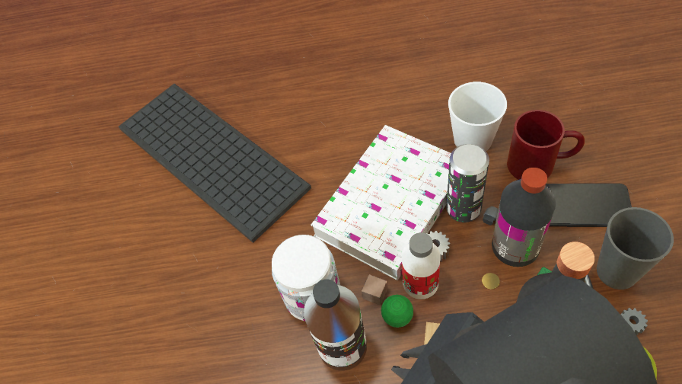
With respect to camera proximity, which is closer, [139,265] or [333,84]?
[139,265]

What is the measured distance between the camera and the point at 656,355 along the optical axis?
0.81 metres

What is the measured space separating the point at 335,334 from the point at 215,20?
0.77m

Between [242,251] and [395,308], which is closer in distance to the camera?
[395,308]

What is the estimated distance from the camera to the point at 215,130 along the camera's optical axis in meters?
1.07

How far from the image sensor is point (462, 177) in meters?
0.84

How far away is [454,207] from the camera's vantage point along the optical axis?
913mm

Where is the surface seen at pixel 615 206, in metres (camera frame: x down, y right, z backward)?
(0.021, 0.407, -0.921)

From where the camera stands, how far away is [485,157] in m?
0.84

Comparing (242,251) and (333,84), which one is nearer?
(242,251)

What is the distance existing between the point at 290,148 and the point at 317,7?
13.83 inches

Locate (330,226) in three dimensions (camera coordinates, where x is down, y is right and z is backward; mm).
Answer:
(51, -15, -923)

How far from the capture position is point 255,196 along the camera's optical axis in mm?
987

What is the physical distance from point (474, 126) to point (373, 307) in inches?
12.07

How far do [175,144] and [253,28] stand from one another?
31.2cm

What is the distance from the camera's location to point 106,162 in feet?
3.54

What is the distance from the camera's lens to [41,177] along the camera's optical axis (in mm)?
1076
